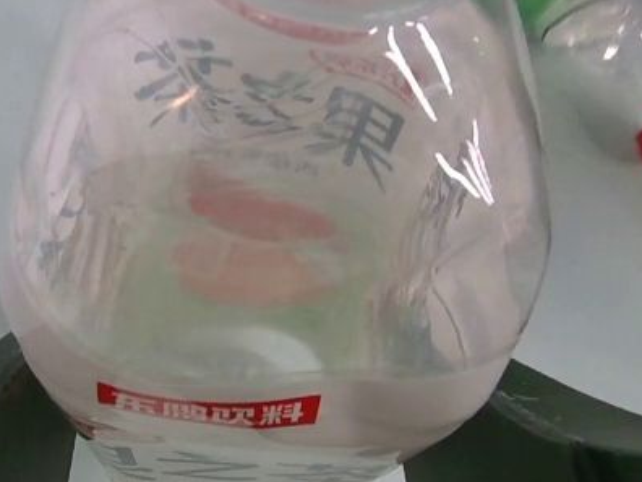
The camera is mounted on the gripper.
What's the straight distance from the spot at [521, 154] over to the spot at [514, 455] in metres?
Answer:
Approximately 0.290 m.
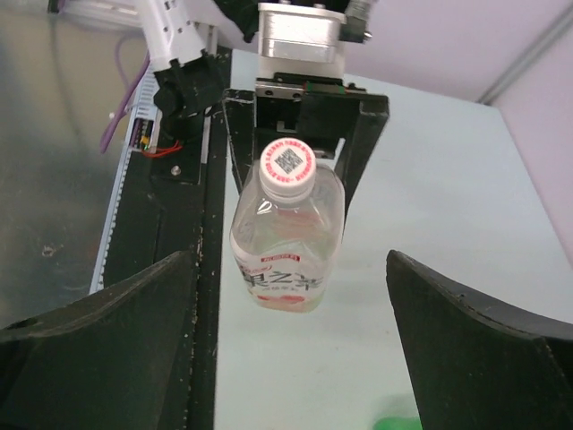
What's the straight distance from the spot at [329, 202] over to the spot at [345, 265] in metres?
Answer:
Approximately 0.348 m.
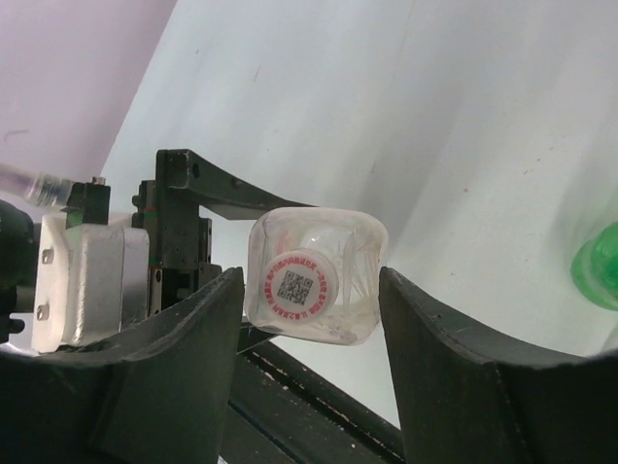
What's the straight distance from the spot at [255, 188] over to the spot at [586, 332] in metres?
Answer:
Approximately 0.307 m.
